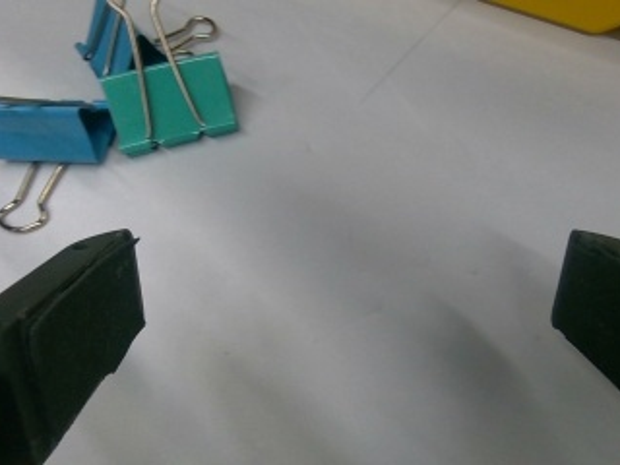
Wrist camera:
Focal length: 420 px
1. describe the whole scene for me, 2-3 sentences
A pale, whitish surface has a few binder clips grouped at the upper left, one green and the others blue, with silvery wire handles. Part of a yellow object shows at the top right corner. Two dark gripper jaws come in from the left and right edges, with open space between them.
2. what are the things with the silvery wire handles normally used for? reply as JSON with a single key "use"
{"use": "holding sheets of paper together"}
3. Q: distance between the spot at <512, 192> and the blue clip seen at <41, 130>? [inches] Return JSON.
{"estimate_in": 6.1}
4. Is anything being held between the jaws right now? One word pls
No
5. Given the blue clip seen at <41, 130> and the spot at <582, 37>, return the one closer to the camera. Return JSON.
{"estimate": "blue clip seen at <41, 130>"}
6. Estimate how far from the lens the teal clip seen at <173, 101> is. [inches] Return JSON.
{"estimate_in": 5.7}
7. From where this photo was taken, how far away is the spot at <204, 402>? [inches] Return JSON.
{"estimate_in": 4.3}
